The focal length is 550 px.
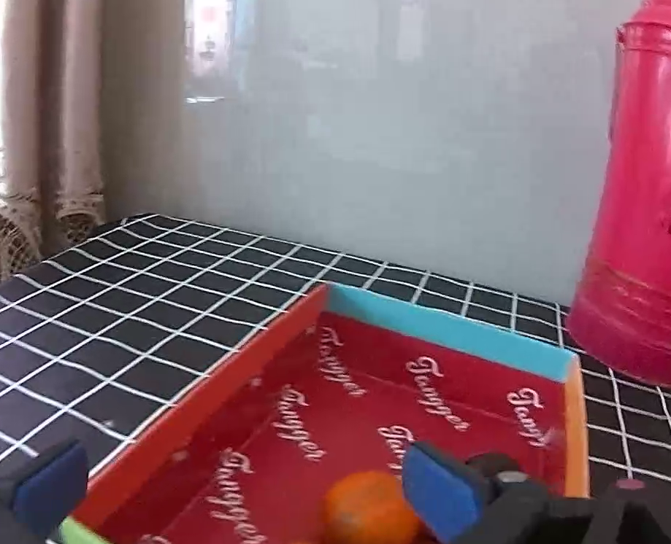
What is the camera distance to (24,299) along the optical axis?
1.284 ft

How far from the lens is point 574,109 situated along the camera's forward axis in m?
0.49

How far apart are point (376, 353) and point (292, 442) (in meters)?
0.09

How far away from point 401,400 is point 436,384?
0.03 meters

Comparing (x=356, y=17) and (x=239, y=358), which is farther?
(x=356, y=17)

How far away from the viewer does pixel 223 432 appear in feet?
0.81

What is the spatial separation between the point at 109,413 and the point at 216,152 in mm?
410

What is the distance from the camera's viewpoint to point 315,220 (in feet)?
1.99

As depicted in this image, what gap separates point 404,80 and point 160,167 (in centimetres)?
31.9

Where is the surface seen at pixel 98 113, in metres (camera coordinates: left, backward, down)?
(0.279, -0.594, -0.197)

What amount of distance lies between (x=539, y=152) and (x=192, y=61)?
0.40m

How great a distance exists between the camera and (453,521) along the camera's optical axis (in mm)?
108

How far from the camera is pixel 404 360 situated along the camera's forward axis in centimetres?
33.9

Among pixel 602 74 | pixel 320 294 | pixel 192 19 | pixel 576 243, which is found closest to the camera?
pixel 320 294

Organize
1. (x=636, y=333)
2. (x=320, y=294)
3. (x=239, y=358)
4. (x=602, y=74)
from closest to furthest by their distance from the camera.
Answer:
(x=239, y=358) → (x=320, y=294) → (x=636, y=333) → (x=602, y=74)

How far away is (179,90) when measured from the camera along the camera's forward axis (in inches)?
24.21

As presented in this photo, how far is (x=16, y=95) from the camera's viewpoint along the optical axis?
513 millimetres

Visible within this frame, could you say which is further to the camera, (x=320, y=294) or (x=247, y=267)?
(x=247, y=267)

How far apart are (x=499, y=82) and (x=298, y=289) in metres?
0.29

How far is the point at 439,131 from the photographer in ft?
1.77

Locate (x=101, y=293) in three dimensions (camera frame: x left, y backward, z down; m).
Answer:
(0.192, -0.419, 0.016)

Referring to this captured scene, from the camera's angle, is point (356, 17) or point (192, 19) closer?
point (356, 17)

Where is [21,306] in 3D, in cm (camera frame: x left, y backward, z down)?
(24.5, -37.7, 2.4)
